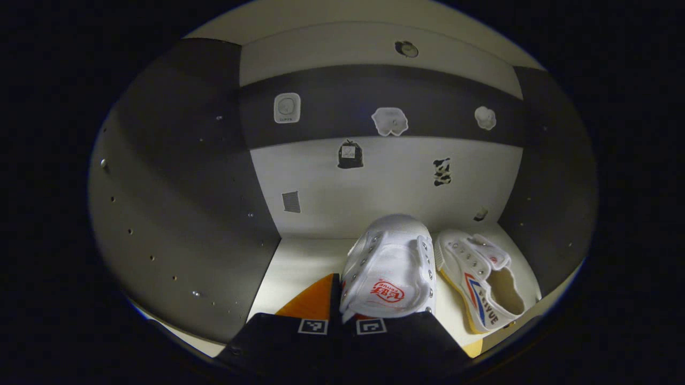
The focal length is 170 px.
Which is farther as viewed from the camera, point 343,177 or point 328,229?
point 328,229

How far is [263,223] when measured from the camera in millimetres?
258

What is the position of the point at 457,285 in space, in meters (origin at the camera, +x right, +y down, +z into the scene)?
(0.161, 0.142, 0.165)

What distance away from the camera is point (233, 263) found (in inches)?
6.58

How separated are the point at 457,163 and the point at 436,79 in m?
0.137

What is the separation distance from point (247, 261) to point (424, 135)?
0.307 m

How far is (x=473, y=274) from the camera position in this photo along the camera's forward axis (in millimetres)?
140

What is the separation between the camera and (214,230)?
14.7cm

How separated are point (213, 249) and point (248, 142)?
0.169 metres

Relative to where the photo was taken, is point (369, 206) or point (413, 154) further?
point (369, 206)

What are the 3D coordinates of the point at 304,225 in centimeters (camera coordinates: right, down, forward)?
(-6.5, 6.1, 29.1)

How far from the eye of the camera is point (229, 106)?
15.6cm

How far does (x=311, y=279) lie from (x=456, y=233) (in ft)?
0.823

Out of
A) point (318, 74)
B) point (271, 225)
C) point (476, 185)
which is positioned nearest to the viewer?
point (318, 74)

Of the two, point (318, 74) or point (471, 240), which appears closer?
point (318, 74)

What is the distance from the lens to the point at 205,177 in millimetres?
136

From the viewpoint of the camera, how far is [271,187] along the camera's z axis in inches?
9.96

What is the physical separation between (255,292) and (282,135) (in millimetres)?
264

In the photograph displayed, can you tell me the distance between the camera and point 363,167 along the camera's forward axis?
22.1cm

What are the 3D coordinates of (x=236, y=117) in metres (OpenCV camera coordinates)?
(-0.142, -0.119, 0.176)

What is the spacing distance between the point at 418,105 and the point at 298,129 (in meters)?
0.155

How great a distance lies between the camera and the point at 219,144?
0.154 metres

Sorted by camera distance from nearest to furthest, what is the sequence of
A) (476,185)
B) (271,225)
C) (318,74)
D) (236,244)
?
1. (318,74)
2. (236,244)
3. (476,185)
4. (271,225)
